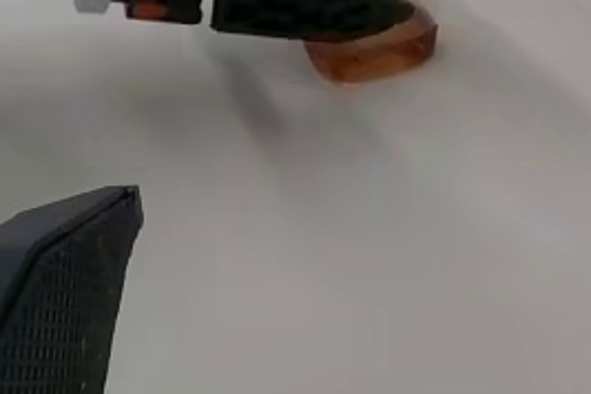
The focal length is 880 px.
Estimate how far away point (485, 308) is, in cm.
29.0
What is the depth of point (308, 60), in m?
0.398
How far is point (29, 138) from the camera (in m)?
0.350
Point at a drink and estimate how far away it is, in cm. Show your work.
Position in the image: (406, 47)
Edges: (317, 69), (435, 33)
Size in the image = √((435 − 317)² + (69 − 33)²) = 123 px
Actual size ≈ 5.6 cm
Distance from the camera = focal length × actual size ÷ size in the image = 880 × 5.6 ÷ 123 = 40.1 cm
